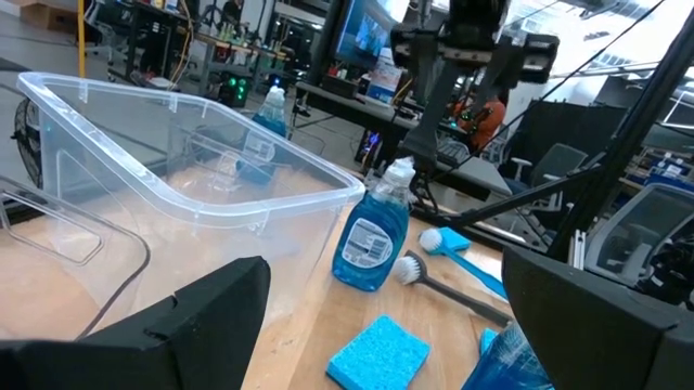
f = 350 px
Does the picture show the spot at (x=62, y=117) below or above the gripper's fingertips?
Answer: above
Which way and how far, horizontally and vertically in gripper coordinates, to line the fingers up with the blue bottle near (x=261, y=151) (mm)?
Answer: left 105mm, down 25mm
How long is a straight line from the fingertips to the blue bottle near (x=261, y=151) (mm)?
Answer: about 294mm
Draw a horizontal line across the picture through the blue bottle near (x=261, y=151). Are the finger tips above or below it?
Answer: below
